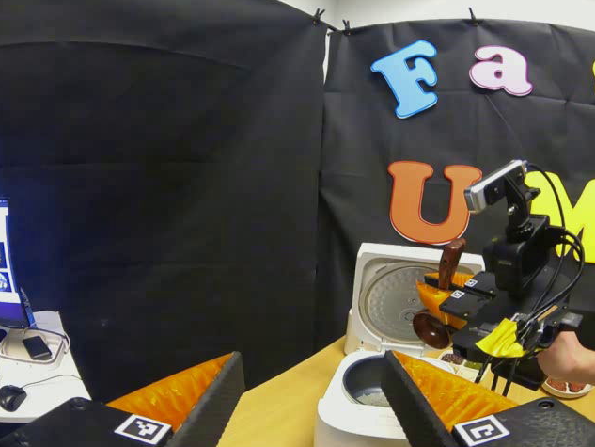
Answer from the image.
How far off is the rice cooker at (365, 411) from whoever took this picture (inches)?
11.9 inches.

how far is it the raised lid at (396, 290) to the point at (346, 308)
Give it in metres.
0.574 metres.

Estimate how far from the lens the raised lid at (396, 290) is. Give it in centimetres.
46.7 centimetres.

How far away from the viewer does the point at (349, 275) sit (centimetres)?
99.8 centimetres.

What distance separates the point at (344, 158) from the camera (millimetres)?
993 millimetres.

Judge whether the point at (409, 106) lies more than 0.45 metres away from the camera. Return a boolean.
True

